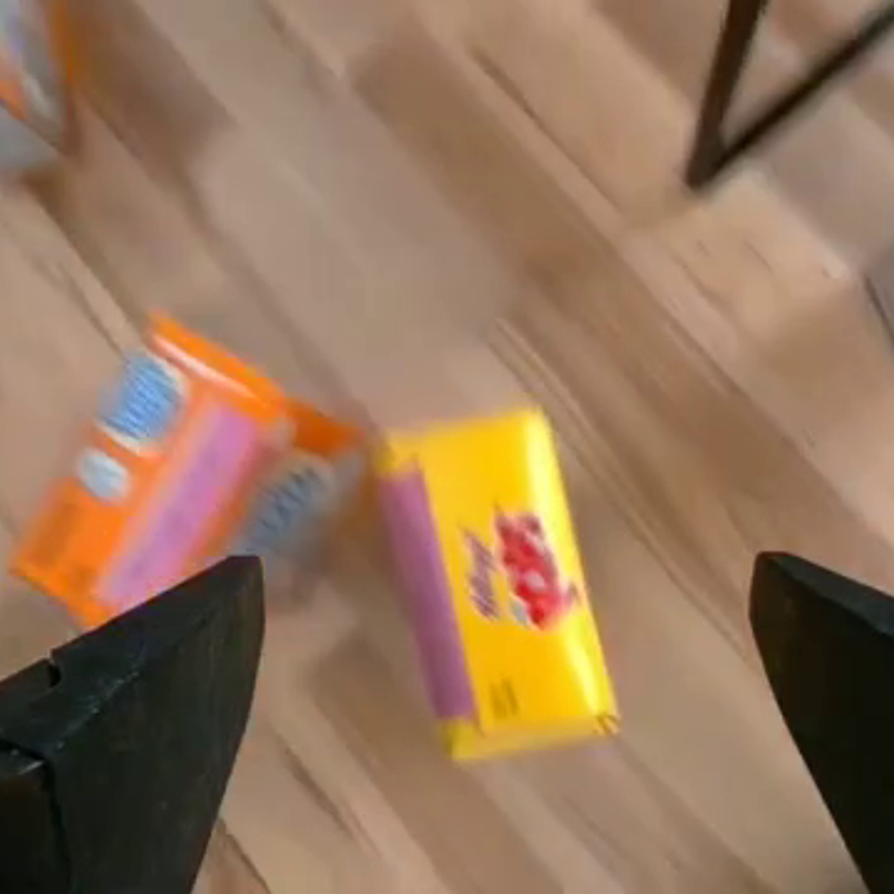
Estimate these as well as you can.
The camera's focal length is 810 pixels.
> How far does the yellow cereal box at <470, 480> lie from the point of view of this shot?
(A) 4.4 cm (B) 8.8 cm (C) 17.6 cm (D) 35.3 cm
(C) 17.6 cm
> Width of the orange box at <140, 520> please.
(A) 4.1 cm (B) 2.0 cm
(A) 4.1 cm
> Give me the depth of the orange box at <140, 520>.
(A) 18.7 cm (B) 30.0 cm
(A) 18.7 cm
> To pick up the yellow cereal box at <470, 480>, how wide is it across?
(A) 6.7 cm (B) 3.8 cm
(B) 3.8 cm
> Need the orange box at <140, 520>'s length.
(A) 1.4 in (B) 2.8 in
(B) 2.8 in
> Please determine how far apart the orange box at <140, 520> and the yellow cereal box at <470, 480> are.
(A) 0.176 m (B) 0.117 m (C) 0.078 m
(C) 0.078 m
